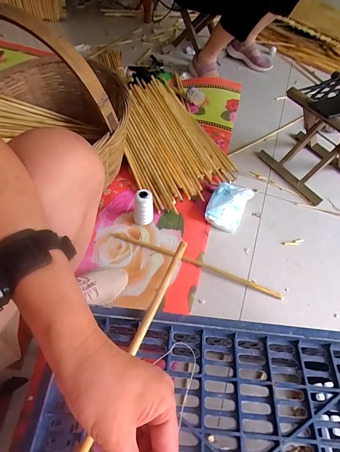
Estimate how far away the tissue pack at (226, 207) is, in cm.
80.1
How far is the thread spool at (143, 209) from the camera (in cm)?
74.0
